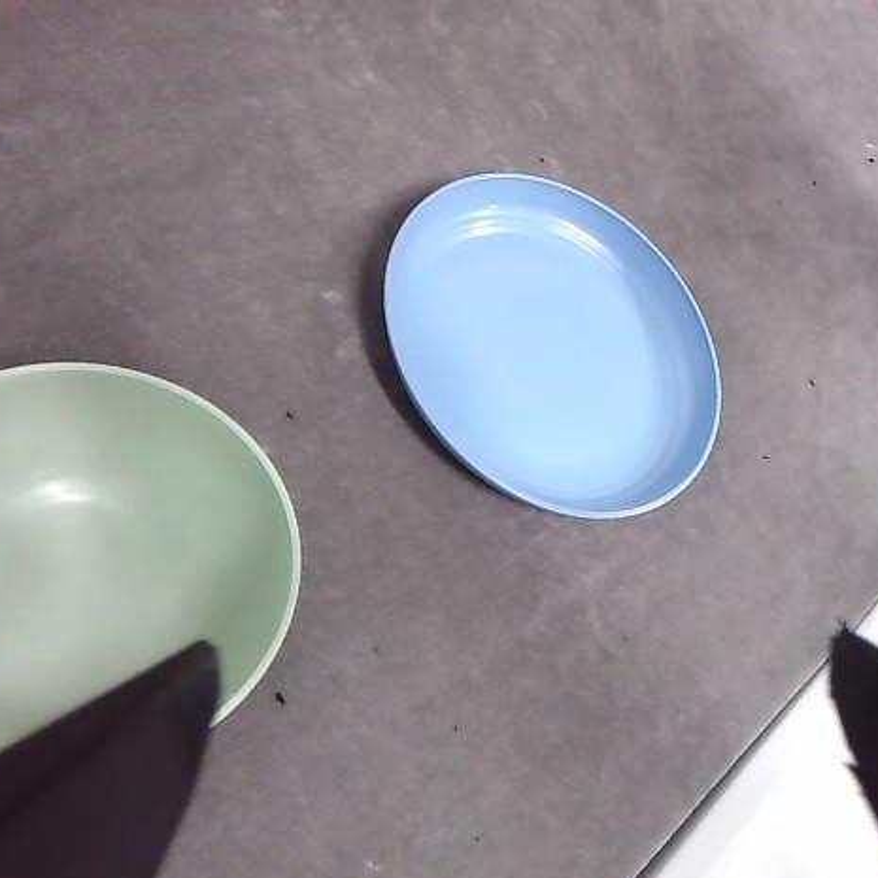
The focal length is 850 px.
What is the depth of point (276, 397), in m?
0.384
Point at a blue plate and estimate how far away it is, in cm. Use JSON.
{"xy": [554, 348], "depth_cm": 46.8}
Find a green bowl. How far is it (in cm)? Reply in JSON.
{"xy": [104, 523], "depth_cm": 33.4}
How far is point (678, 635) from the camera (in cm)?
43.9
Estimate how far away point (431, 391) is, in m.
0.410
